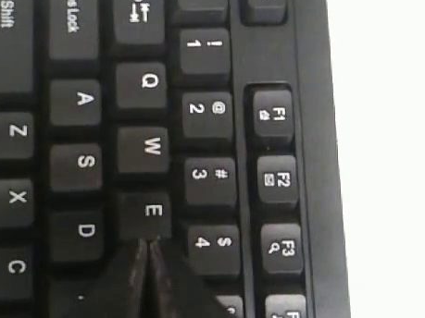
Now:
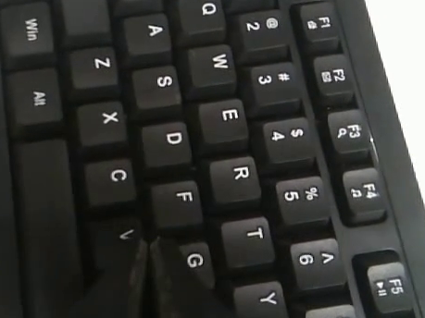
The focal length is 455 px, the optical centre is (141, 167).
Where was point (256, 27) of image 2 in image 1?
[201, 110]
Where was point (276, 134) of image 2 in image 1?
[200, 240]
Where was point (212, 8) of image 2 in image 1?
[154, 81]
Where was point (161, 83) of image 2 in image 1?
[82, 163]
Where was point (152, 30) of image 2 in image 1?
[81, 99]
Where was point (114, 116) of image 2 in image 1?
[22, 197]
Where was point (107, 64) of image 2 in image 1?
[24, 132]
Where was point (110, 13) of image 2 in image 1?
[37, 70]
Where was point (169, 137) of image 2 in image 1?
[81, 228]
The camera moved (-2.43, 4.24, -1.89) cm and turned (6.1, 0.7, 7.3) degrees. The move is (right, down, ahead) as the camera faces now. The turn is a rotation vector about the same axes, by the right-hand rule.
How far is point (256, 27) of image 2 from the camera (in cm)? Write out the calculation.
In image 1: (201, 110)
Lens distortion: small
With the camera's turn undone = (201, 110) rotated by (-6.1, -0.7, -7.3) degrees = (190, 152)
Parallax in y = 152 − 27 = 125 px
Pixels from centre = 152 − 167 = -15 px
Depth = (focal length × move down − pixels from centre × move ahead) / parallax = (455 × 4.24 − (-15) × (-1.89)) / 125 = (1929.2 − 28.35) / 125 = 1900.85 / 125 = 15.2 cm
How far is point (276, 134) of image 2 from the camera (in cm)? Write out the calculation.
In image 1: (200, 240)
Lens distortion: small
With the camera's turn undone = (200, 240) rotated by (-6.1, -0.7, -7.3) degrees = (208, 282)
Parallax in y = 282 − 134 = 148 px
Pixels from centre = 282 − 167 = 115 px
Depth = (focal length × move down − pixels from centre × move ahead) / parallax = (455 × 4.24 − 115 × (-1.89)) / 148 = (1929.2 − (-217.35)) / 148 = 2146.55 / 148 = 14.5 cm
